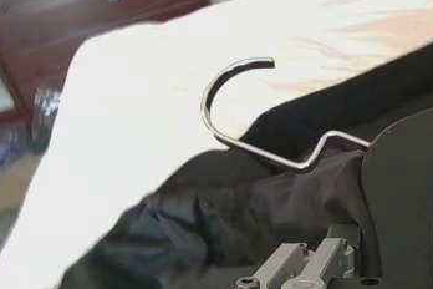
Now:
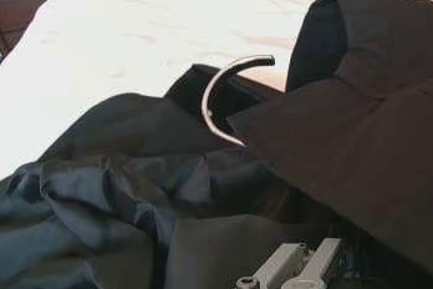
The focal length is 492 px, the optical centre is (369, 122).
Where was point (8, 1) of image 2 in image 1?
[18, 54]
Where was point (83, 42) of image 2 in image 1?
[123, 95]
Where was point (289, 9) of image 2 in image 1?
[297, 52]
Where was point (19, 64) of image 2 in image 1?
[71, 118]
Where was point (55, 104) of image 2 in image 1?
[119, 150]
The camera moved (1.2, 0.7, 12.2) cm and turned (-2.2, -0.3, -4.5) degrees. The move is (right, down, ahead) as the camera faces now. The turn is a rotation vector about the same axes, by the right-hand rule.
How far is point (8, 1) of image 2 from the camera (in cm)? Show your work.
Match in image 1: (18, 54)
Lens distortion: too large to triangulate
Depth by eye ≈ 245.4 cm
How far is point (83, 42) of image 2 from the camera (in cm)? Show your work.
Match in image 1: (123, 95)
Lens distortion: small
Corrected for the turn = (123, 95) rotated by (2.2, 0.3, 4.5) degrees = (129, 57)
Disparity in x = 129 − 83 = 46 px
Pixels from centre = 129 − 369 = -240 px
Depth = (focal length × move right − pixels from centre × move ahead) / disparity = (492 × 1.2 − (-240) × 12.2) / 46 = (590.4 − (-2928)) / 46 = 3518.4 / 46 = 76.5 cm
